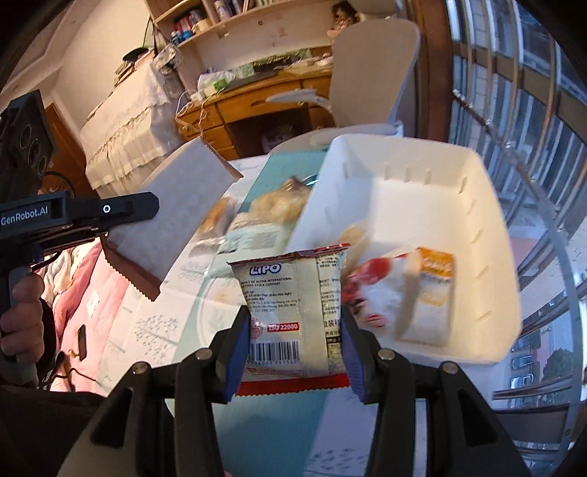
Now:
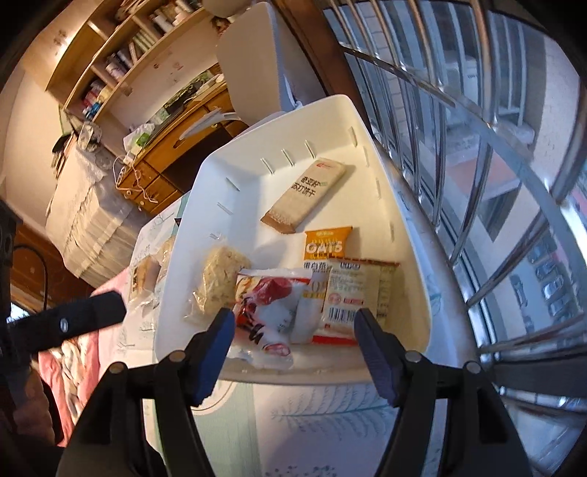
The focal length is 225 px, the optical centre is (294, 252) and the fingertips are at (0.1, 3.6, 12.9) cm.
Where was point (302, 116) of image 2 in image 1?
[436, 149]
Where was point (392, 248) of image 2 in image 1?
[477, 283]
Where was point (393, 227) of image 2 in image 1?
[486, 270]
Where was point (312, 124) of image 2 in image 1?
[440, 159]
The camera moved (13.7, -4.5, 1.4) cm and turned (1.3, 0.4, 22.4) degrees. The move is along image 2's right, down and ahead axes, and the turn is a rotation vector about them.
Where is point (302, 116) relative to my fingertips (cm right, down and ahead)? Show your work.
Match in image 1: (436, 149)
Lens distortion: too large to triangulate
Depth ≈ 27.2 cm
Right of the camera ≈ 1.1 cm
Down from the camera ≈ -19.1 cm
Offset = (right, down, depth) − fingertips = (1.1, -19.1, 27.2) − (0.1, 3.6, 12.9) = (1.0, -22.7, 14.3) cm
Between the fingers? no
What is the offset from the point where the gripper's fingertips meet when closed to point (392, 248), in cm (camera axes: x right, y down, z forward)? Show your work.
Match in image 1: (477, 283)
Lens distortion: too large to triangulate
Depth ≈ 21.2 cm
Right of the camera ≈ 9.9 cm
Down from the camera ≈ -0.4 cm
Offset = (right, down, depth) − fingertips = (9.9, -0.4, 21.2) − (0.1, 3.6, 12.9) = (9.8, -4.0, 8.3) cm
Between the fingers? no
